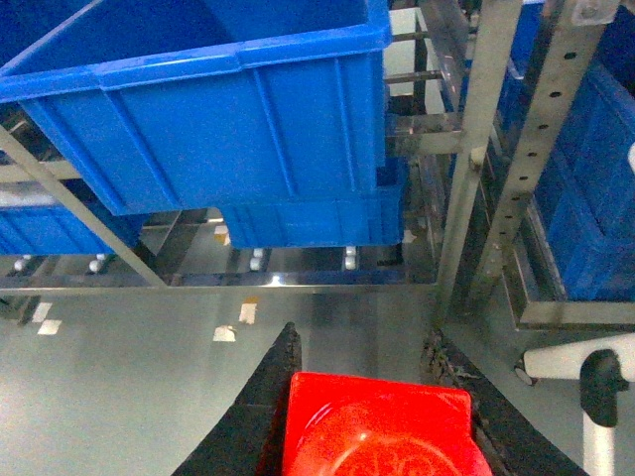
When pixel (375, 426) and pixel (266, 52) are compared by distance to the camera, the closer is pixel (375, 426).
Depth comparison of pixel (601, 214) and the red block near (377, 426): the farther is pixel (601, 214).
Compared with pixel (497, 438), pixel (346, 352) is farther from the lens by 95.7 centimetres.
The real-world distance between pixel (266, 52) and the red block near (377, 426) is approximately 30.0 centimetres.
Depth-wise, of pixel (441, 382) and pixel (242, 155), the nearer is pixel (441, 382).
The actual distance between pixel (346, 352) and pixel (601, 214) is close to 64.4 centimetres.
